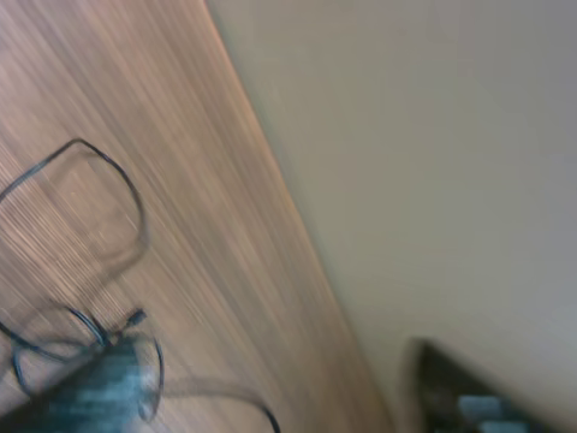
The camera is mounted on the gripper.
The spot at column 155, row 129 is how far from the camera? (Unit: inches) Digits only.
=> 17.3
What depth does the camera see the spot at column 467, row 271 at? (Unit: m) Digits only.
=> 0.623
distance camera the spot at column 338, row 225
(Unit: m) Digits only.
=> 0.675
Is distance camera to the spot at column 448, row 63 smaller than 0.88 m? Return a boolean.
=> True
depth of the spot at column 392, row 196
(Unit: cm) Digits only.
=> 59.5
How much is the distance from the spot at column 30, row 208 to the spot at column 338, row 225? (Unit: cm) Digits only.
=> 46.6
